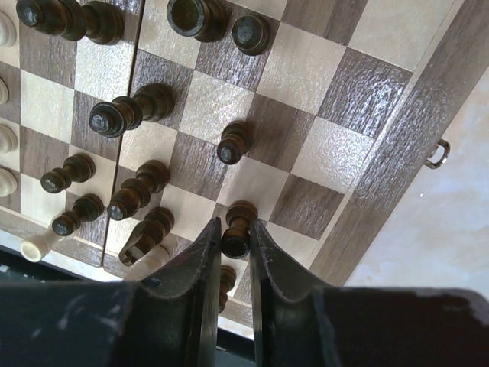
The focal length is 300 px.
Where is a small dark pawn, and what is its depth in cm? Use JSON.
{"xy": [79, 166], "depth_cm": 15.8}
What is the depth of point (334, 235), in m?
0.161
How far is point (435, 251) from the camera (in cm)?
18.2
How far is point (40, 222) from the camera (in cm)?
19.0
